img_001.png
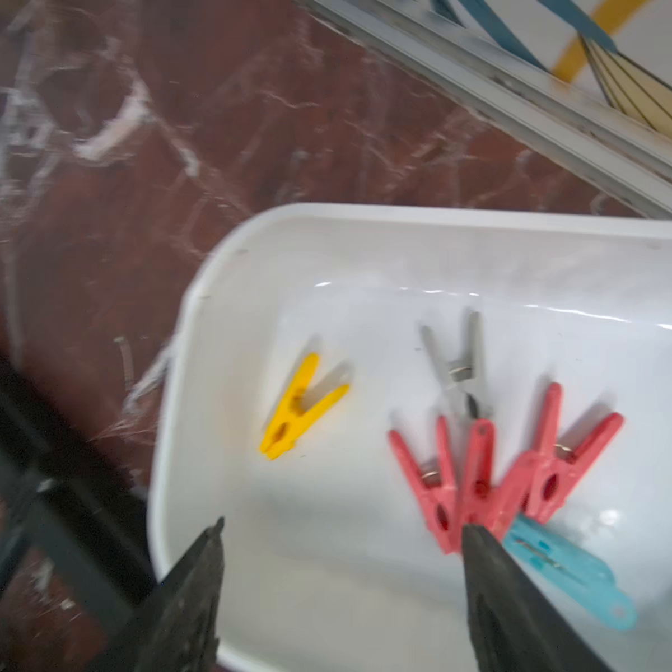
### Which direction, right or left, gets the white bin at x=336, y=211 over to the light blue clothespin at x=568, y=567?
right

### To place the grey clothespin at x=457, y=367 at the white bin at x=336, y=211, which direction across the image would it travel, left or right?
left

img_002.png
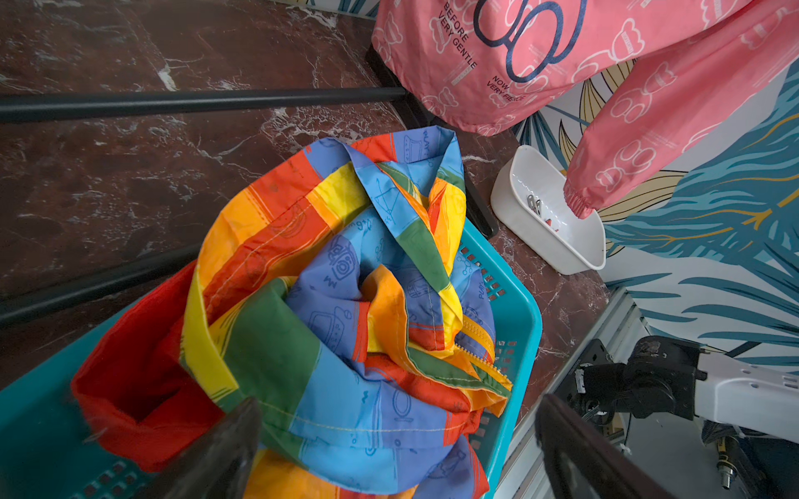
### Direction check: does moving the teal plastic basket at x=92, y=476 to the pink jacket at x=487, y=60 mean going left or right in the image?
right

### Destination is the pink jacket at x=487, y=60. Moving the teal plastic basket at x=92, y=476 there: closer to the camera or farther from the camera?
farther

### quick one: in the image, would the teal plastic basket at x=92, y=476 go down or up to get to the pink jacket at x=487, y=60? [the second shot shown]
up

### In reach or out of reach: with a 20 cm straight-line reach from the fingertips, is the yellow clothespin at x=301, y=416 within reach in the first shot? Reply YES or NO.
YES

